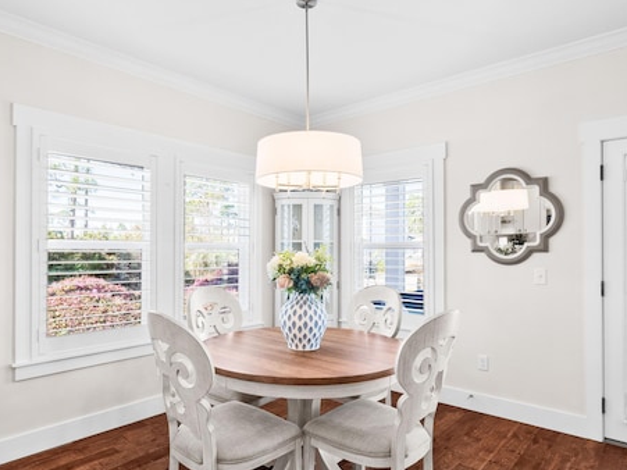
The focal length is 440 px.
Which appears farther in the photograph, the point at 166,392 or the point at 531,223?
the point at 531,223

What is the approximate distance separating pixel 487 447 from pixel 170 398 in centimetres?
215

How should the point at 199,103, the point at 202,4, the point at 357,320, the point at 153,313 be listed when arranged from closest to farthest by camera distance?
the point at 153,313 → the point at 202,4 → the point at 357,320 → the point at 199,103

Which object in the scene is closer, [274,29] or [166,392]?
[166,392]

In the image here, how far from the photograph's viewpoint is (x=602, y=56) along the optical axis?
307 cm

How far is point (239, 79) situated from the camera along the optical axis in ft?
12.0

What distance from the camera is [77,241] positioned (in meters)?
2.93

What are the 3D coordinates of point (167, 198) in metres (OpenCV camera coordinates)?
(-1.16, -0.29, 3.48)

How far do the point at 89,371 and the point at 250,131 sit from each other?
2464 mm

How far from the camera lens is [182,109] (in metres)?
3.63

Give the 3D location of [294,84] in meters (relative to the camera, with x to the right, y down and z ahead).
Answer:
(-0.17, -1.26, 3.76)

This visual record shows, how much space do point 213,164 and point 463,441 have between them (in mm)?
2869

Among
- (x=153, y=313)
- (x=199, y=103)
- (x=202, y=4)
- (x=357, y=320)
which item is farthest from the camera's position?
(x=199, y=103)

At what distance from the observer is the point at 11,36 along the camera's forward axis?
267cm

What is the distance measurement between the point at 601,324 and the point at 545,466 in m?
1.01

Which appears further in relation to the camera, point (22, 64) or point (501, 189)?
point (501, 189)

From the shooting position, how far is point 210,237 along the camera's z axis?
3.83 metres

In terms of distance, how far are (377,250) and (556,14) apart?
7.32ft

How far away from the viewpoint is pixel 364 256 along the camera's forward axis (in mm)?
4275

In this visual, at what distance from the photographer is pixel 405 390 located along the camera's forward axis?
1.80 meters

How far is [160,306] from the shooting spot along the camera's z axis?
3.39m

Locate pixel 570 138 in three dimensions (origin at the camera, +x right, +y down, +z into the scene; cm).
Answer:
(178, -67, 318)

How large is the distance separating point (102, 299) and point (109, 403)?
2.48 ft
